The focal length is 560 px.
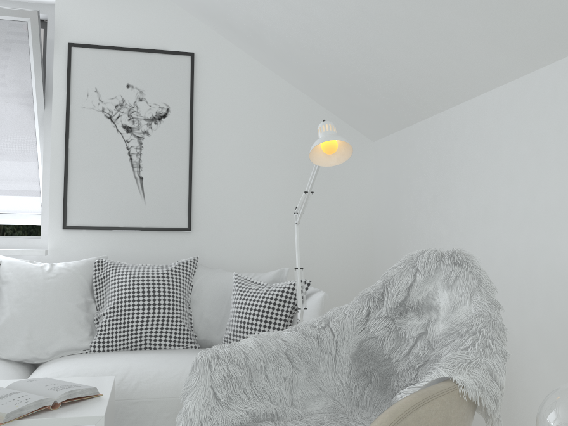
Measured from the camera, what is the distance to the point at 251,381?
1.61m

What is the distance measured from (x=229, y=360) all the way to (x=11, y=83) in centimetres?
246

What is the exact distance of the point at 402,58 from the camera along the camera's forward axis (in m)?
2.52

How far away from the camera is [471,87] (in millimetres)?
2428

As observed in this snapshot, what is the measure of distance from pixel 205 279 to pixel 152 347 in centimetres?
44

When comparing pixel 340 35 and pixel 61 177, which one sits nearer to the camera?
pixel 340 35

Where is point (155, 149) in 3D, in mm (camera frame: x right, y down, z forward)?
(-754, -374, 3283)

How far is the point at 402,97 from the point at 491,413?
1.89m

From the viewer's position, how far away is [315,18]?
8.60 ft

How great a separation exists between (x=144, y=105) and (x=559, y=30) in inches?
87.9

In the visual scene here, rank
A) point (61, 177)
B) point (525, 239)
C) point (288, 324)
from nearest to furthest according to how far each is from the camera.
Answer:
point (525, 239), point (288, 324), point (61, 177)

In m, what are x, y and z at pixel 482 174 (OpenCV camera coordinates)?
(0.84, -0.17, 2.42)

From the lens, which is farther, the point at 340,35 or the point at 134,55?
the point at 134,55

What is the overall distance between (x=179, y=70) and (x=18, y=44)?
90cm

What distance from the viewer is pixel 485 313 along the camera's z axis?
1.51 metres

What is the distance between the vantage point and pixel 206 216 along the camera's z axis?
334 cm

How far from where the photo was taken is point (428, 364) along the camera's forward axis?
155 cm

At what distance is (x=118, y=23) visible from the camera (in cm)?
328

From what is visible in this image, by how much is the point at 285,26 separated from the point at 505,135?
1.23 meters

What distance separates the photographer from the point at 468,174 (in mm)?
2527

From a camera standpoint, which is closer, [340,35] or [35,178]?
[340,35]

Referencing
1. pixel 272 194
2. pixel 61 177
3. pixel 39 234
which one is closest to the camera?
pixel 61 177

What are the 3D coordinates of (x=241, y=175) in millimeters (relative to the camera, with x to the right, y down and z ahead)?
(-256, -229, 3403)
